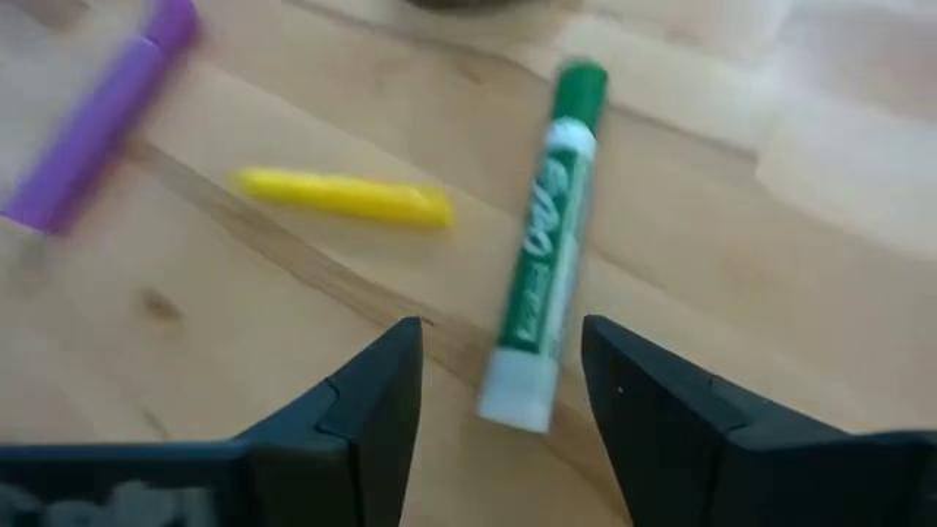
Operator: A laser rangefinder at the camera fires one pulse that strikes both the purple marker at (x=40, y=207) and the teal marker at (x=519, y=390). Does the reflection off the purple marker at (x=40, y=207) come back earlier?
Options: no | yes
Robot: no
Operator: If the camera were pointing due south, would the teal marker at (x=519, y=390) be west or east of the purple marker at (x=40, y=207)?
Options: west | east
Robot: west
Operator: Which side of the purple marker at (x=40, y=207) is the inner side, facing the teal marker at (x=519, y=390), in the image, right or left?
Options: left | right
Robot: right
Operator: After turning the picture upside down, would the teal marker at (x=519, y=390) end up nearer the top edge than the purple marker at (x=40, y=207)?
Options: no | yes
Robot: yes
Operator: Suppose a lens blur is added that grows stronger with distance from the camera. Which of the teal marker at (x=519, y=390) or the purple marker at (x=40, y=207) would be more blurred?
Options: the purple marker | the teal marker
Robot: the purple marker
